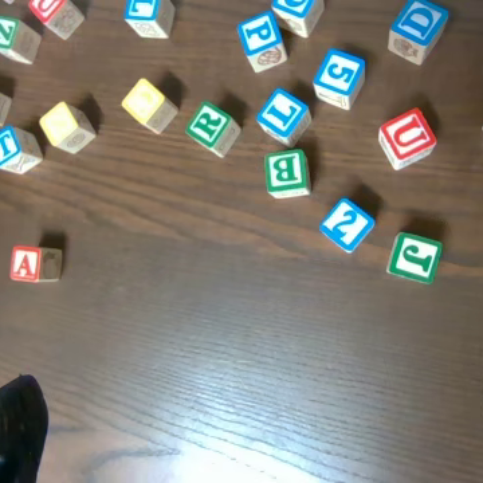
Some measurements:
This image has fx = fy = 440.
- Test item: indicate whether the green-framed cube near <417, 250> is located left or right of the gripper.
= right
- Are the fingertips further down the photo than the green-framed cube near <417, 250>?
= yes
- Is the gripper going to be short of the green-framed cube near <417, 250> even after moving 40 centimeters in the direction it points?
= no
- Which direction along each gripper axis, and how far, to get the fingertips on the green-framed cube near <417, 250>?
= right by 11.5 centimeters, down by 6.1 centimeters and forward by 20.1 centimeters
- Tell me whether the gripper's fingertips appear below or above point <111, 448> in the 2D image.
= above
